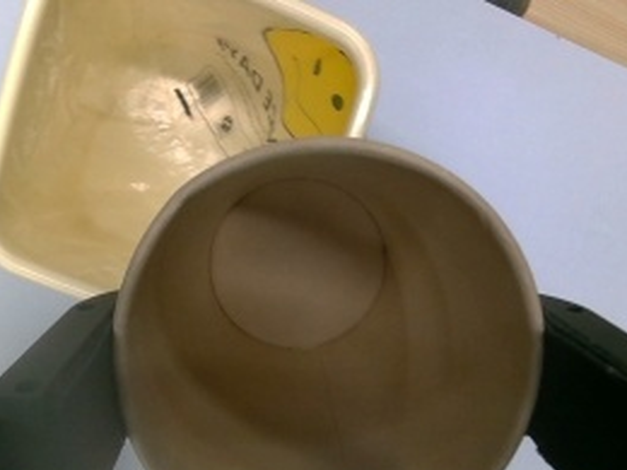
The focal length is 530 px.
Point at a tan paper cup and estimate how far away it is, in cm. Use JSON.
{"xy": [329, 309], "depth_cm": 17.8}
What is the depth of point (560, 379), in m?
0.085
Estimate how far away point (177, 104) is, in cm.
37.1
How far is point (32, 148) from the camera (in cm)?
26.4
